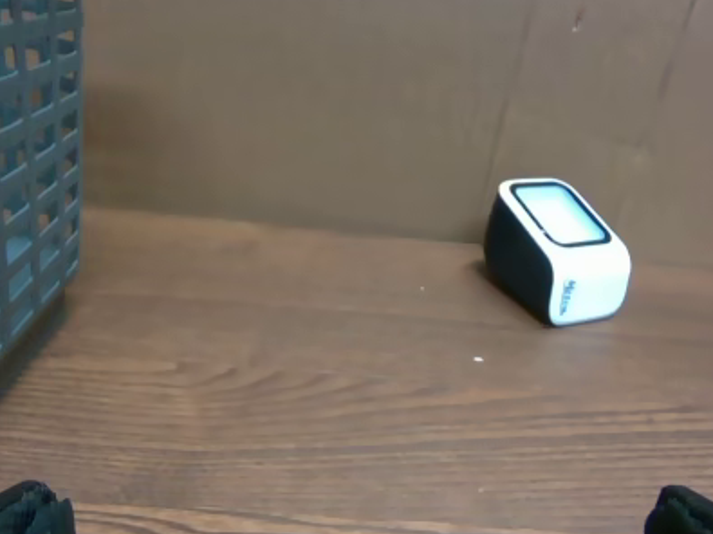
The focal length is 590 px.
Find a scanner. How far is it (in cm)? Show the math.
Location: (556, 253)
Edges: (494, 202), (619, 307)
Apparent span = √((619 - 494)² + (307 - 202)²) = 163 px
Real span ≈ 14.3 cm
Distance = focal length · real span / apparent span = 590 · 14.3 / 163 = 51.8 cm
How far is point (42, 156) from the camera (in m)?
0.341
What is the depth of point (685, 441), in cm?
38.2
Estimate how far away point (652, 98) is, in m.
0.558
